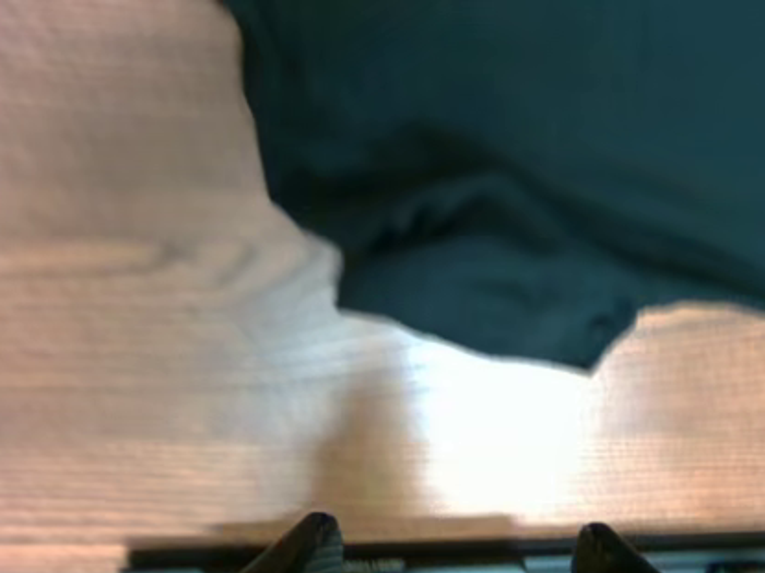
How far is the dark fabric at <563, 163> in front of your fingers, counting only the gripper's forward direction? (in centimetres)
The dark fabric at <563, 163> is 21.7 cm ahead.
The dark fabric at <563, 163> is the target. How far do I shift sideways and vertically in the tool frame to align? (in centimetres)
Move 4.8 cm to the right and 2.0 cm up.
